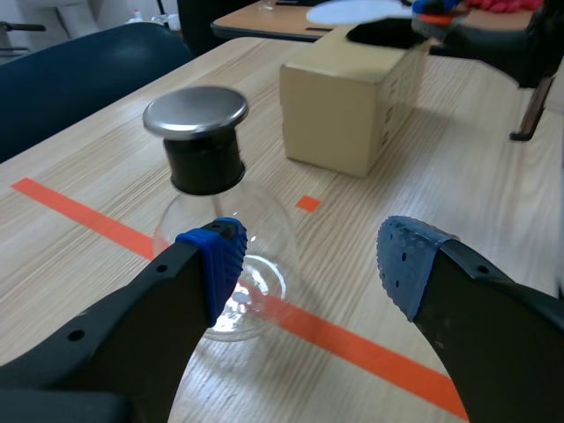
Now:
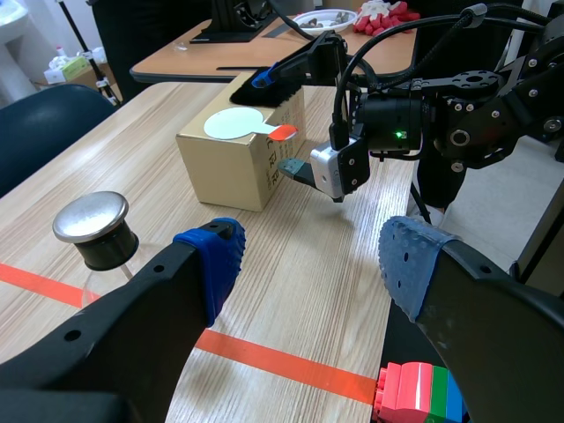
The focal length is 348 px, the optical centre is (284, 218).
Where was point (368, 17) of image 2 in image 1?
out of view
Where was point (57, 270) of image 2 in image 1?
[117, 208]
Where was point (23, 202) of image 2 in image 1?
[88, 134]
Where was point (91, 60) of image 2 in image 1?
[166, 23]
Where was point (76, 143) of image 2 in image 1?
[149, 84]
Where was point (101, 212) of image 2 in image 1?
[212, 106]
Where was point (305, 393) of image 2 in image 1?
[437, 420]
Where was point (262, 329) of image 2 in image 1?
[371, 319]
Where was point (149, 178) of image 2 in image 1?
hidden
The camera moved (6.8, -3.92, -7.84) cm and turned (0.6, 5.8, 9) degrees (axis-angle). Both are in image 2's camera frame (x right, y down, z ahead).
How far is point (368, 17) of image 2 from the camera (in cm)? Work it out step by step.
In image 1: out of view, so can't triangulate
Depth by eye ≈ 85.0 cm
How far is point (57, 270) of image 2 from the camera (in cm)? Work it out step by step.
In image 1: (117, 208)
Lens distortion: small
With the camera's turn undone = (117, 208) rotated by (-0.6, -5.8, -9) degrees = (72, 242)
Disparity in y = 242 - 270 = -28 px
Pixels from centre = 242 - 218 = 24 px
Depth = (focal length × move down - pixels from centre × move ahead) / disparity = (348 × (-3.92) - 24 × (-7.84)) / (-28) = (-1364.16 - (-188.16)) / (-28) = -1176 / (-28) = 42.0 cm
